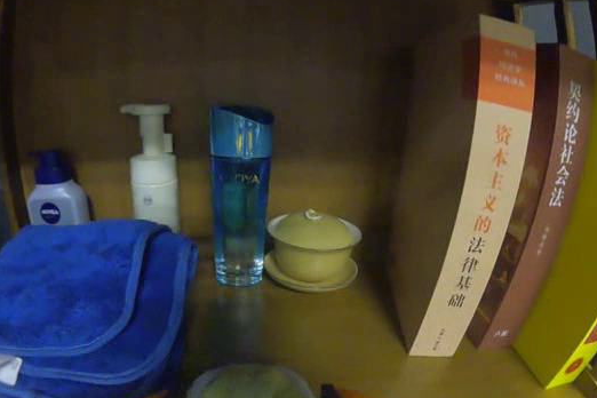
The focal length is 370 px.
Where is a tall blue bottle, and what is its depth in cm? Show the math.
Position in the image: (239, 194)
Endpoints: (212, 196), (268, 197)
Apparent size = sqrt((268 - 212)^2 + (197 - 196)^2) = 56 px
Real size ≈ 5.0 cm
Depth = focal length * real size / apparent size = 370 * 5.0 / 56 = 33.0 cm
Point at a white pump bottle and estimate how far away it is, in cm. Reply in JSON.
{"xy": [153, 166], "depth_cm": 34.1}
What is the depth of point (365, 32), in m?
0.301
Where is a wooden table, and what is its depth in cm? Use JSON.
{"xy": [373, 349], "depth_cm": 27.6}
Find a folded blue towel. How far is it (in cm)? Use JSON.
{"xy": [70, 315], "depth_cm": 20.7}
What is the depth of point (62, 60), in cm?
31.5
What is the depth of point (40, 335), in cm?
19.6
